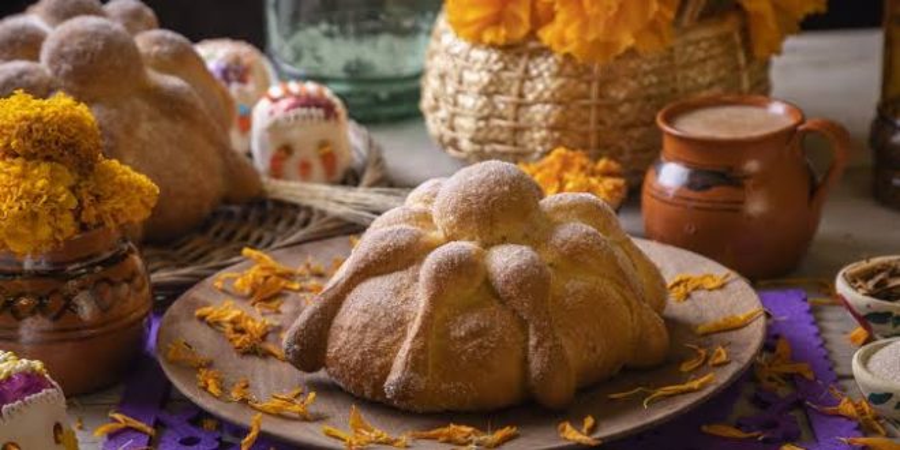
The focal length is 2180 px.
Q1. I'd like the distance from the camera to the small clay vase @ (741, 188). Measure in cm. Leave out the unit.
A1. 107.5

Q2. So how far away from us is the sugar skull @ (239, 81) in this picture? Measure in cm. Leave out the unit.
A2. 127.5

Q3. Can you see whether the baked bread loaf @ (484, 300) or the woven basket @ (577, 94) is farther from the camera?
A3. woven basket

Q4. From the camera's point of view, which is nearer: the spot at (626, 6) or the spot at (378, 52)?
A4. spot at (626, 6)

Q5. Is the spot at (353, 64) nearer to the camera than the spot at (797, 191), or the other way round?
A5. spot at (797, 191)

